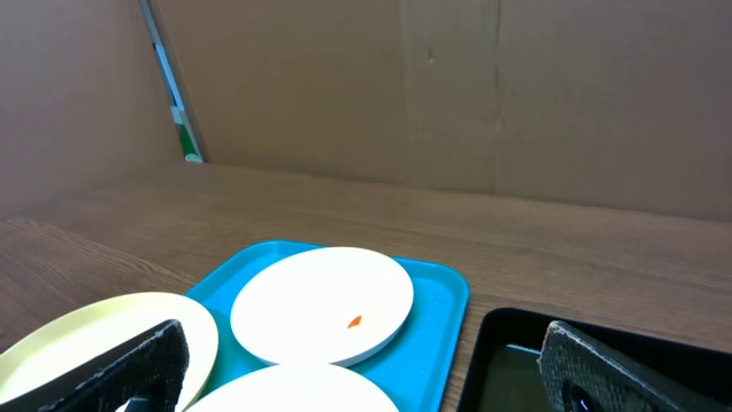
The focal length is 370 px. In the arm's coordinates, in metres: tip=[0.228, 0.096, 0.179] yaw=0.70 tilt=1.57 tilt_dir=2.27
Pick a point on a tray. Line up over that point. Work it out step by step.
Tray: pixel (440, 298)
Going straight down, the gripper lands: below the picture
Error right in the picture ≈ 0.065 m
Error up in the picture ≈ 0.245 m
Picture right, in the arm's axes = (cos(yaw), sin(yaw)) = (cos(0.70), sin(0.70)) = (0.765, 0.644)
Picture up, in the arm's axes = (-sin(yaw), cos(yaw)) = (-0.644, 0.765)
Move = error right · picture right + error up · picture up = 0.065 · (0.765, 0.644) + 0.245 · (-0.644, 0.765) = (-0.108, 0.229) m
Goal = tip + move = (0.228, 0.096) + (-0.108, 0.229) = (0.120, 0.325) m
Length of the move = √((-0.108)² + 0.229²) = 0.253 m
Lined up before the move (within 0.02 m)? 0.253 ≥ 0.02, so no
